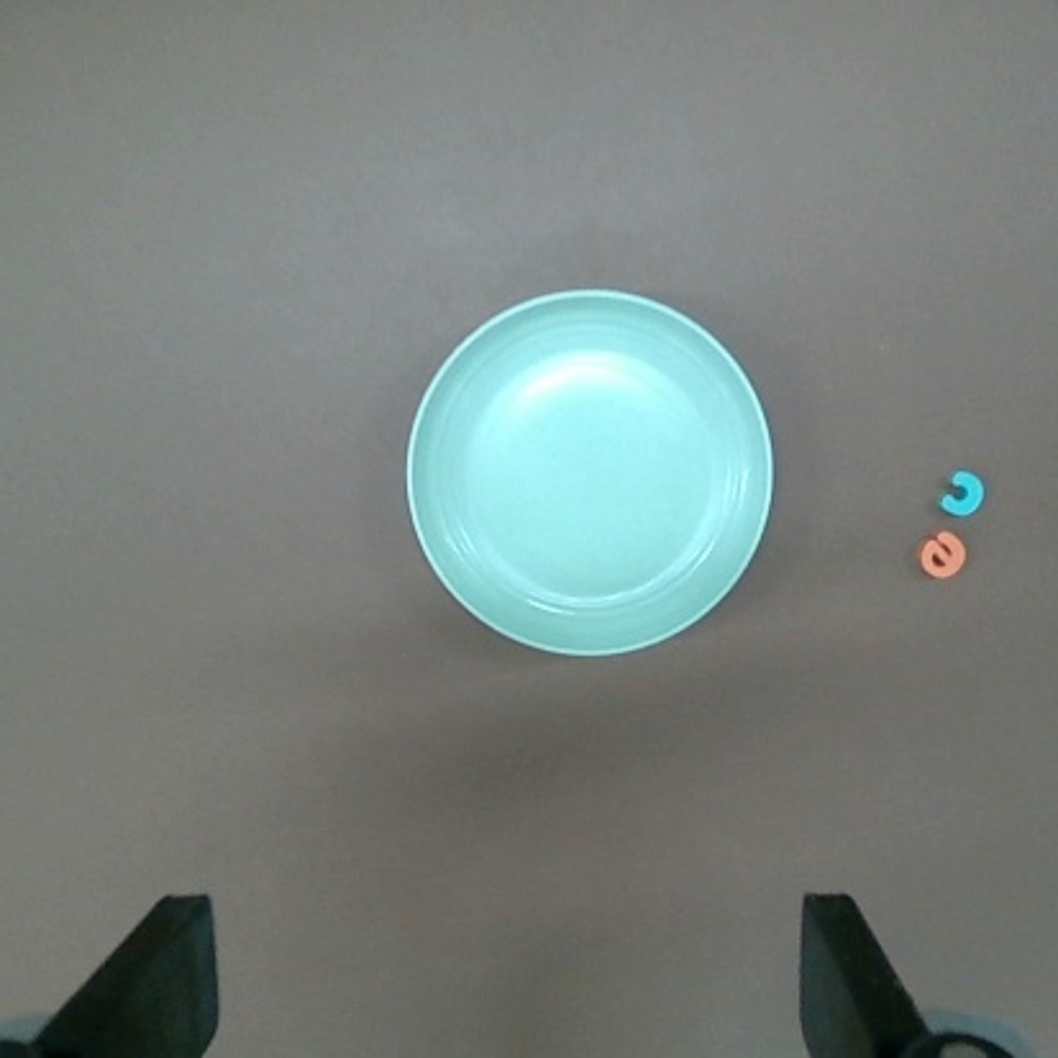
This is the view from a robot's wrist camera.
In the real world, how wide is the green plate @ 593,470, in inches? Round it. approximately 8 in
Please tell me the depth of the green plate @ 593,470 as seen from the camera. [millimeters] approximately 556 mm
